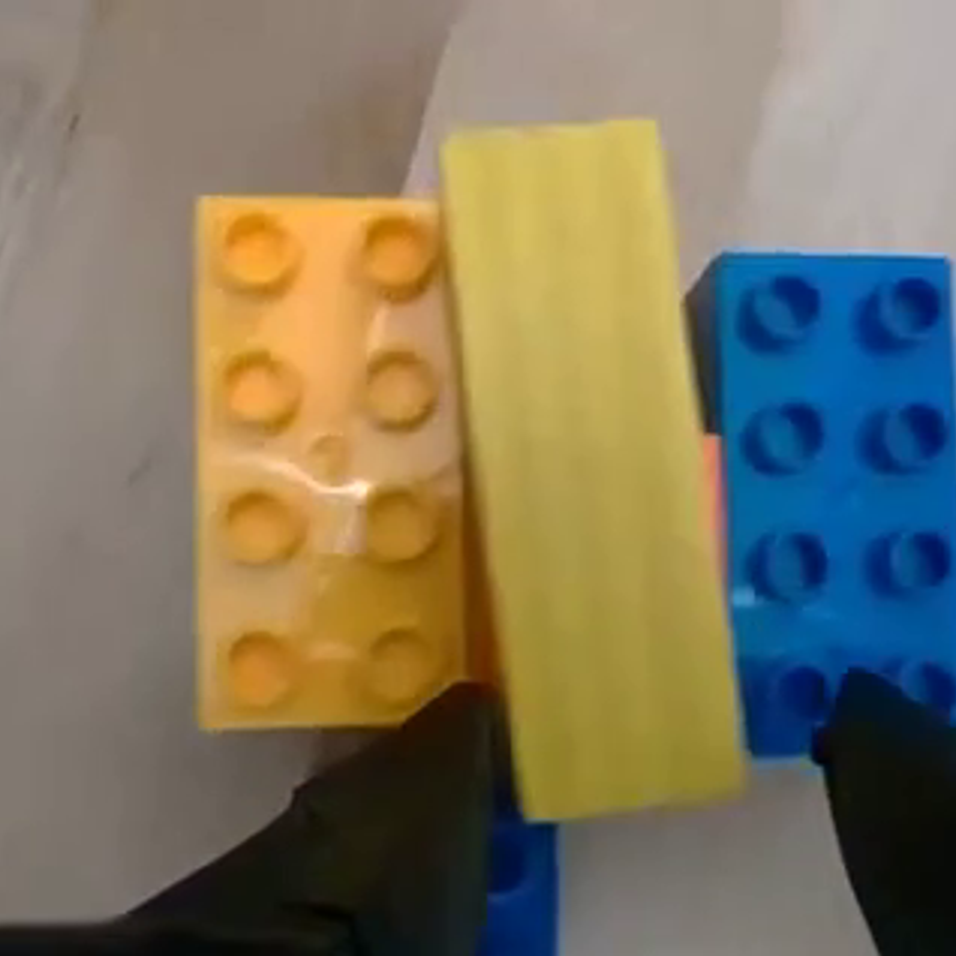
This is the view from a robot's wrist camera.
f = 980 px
need width of the yellow block at column 575, row 374
I need it in centimeters.
2.3 cm
Quick one: depth of the yellow block at column 575, row 374, in centimeters?
9.9 cm
For this image, determine the depth of the blue brick at column 822, row 329. I need it in centimeters.
12.0 cm
What does the yellow block at column 575, row 374 measure lengthwise, in centimeters?
7.0 cm
Straight-line distance, the blue brick at column 822, row 329 to the yellow block at column 575, row 374, in centimeters?
3.9 cm
